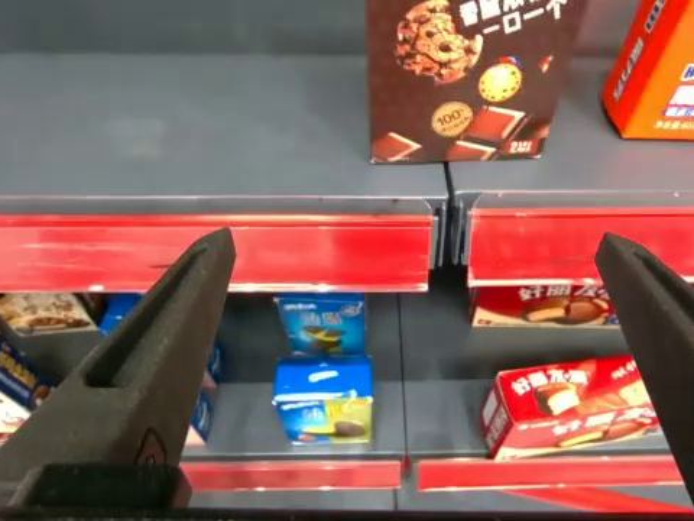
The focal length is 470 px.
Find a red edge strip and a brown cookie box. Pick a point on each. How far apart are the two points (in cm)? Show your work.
Red edge strip: at (99, 253), depth ≈ 22.5 cm
Brown cookie box: at (467, 73), depth ≈ 20.0 cm
Offset in the image plane ≈ 18.8 cm
Depth offset = 22.5 - 20.0 = 2.5 cm
Distance = √(offset in the image plane² + depth offset²) = √(18.8² + 2.5²) = 19.0 cm
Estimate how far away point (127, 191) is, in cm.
22.7
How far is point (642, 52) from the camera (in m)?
0.22
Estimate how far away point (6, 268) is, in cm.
22.7
